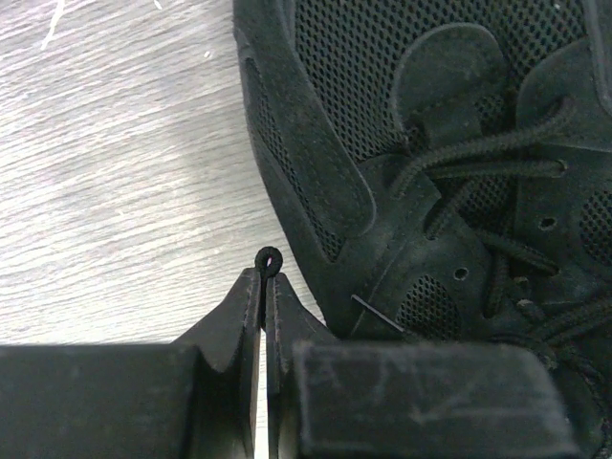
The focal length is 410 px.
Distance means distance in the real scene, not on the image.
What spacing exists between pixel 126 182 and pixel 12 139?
53 mm

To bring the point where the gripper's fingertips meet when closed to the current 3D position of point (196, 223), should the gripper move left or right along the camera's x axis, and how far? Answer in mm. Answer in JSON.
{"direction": "left", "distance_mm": 31}

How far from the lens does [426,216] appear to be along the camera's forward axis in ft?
0.363

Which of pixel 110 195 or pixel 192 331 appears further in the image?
pixel 110 195

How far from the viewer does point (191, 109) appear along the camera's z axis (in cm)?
16.1

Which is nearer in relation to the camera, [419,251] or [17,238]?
[419,251]

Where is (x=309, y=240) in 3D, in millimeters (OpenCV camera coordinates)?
(1, 3, 121)

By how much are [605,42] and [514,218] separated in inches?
1.63

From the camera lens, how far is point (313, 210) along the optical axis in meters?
0.116

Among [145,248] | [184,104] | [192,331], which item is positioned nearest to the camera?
[192,331]

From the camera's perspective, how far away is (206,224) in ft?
0.583

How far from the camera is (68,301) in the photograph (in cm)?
19.5

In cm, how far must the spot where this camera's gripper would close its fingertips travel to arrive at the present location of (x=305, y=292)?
4.2

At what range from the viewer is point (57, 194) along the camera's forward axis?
175mm

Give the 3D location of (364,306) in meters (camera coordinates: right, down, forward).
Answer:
(0.017, 0.022, 0.123)

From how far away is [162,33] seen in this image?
0.497ft

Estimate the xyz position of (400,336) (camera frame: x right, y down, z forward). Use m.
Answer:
(0.028, 0.032, 0.125)

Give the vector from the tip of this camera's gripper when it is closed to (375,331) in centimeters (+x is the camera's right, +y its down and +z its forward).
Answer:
(3.8, 1.2, -2.3)

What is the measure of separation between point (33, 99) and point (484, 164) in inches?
6.72

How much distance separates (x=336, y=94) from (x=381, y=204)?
0.099 feet

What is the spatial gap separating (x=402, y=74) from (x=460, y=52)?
0.013 metres

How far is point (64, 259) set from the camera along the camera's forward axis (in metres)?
0.186

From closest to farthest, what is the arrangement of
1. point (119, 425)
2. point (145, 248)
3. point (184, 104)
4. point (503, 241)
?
point (119, 425), point (503, 241), point (184, 104), point (145, 248)

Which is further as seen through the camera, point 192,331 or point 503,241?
point 503,241

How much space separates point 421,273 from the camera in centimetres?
11.7

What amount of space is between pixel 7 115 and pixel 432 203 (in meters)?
0.174

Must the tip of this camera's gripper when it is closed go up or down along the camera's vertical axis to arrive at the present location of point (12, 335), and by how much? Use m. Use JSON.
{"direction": "down", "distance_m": 0.037}
